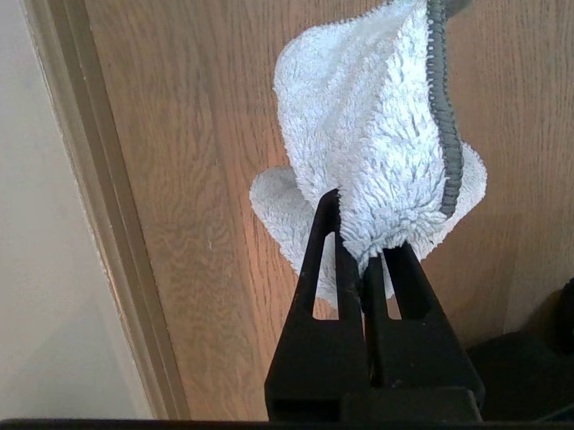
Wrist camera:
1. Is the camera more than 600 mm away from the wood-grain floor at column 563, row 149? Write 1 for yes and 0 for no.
0
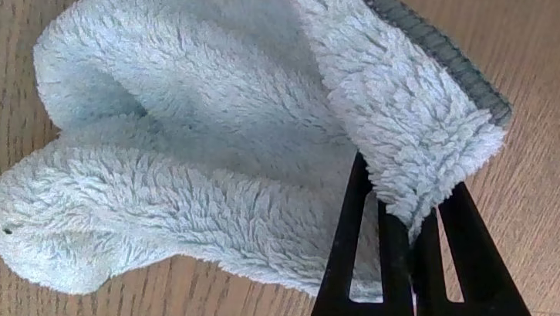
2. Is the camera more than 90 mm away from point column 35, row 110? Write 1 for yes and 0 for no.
1
